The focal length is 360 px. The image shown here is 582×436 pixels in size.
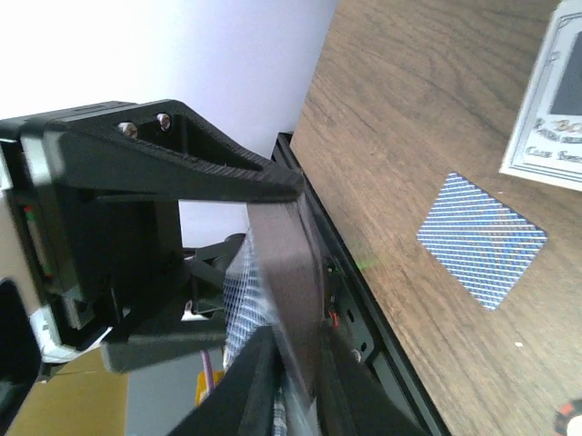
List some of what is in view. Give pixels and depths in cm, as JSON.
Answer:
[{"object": "white printed sheet", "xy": [555, 118], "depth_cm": 18.3}, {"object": "card", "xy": [482, 238], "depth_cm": 23.9}]

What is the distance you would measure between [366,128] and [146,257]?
0.906ft

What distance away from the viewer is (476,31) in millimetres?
254

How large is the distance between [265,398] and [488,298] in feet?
0.70

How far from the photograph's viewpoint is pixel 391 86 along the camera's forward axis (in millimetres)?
339

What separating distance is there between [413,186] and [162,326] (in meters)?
0.23

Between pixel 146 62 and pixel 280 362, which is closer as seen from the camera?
pixel 280 362

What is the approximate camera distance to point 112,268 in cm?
14.8

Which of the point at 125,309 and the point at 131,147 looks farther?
the point at 125,309

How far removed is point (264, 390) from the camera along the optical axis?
0.07 m

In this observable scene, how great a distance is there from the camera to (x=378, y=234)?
0.34m

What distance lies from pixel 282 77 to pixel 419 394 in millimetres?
466

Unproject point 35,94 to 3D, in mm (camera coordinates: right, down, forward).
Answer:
(-342, -166, 472)

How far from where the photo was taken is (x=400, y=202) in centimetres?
31.8

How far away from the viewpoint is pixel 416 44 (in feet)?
1.02

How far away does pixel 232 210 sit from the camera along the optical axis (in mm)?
697

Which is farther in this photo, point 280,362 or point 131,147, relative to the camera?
point 131,147

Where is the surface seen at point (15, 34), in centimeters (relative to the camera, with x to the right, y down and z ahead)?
(-33.2, -22.2, 42.6)
